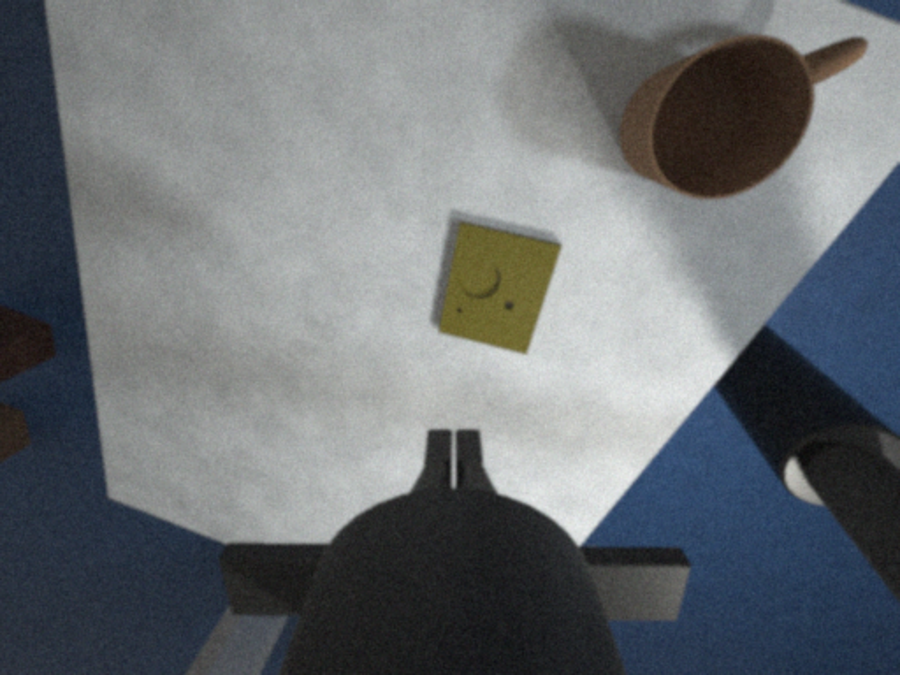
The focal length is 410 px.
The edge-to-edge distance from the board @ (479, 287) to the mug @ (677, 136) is 6.8 centimetres.
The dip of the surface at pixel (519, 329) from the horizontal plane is 0 deg.
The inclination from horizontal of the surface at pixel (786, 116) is 90 deg.
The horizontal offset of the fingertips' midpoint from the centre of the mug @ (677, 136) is 16.1 centimetres.
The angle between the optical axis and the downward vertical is 29 deg.
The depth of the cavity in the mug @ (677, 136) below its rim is 7.5 centimetres.
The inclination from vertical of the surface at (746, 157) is 0 deg.
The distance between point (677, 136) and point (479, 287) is 17.0 centimetres.
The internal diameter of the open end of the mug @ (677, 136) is 6.8 centimetres.
